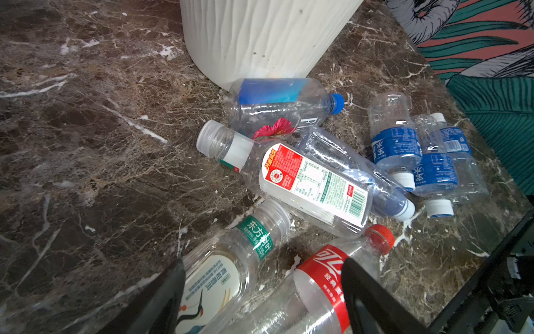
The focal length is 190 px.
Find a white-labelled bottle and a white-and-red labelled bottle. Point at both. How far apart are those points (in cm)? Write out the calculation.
White-labelled bottle: at (316, 193), depth ≈ 19.6 cm
White-and-red labelled bottle: at (304, 307), depth ≈ 16.8 cm
Difference across the image ≈ 9.4 cm
Depth difference = 19.6 - 16.8 = 2.8 cm
Straight-line distance = √(difference across the image² + depth difference²) = √(9.4² + 2.8²) = 9.8 cm
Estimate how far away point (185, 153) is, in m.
0.235
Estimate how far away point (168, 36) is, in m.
0.293
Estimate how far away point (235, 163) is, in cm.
21.6
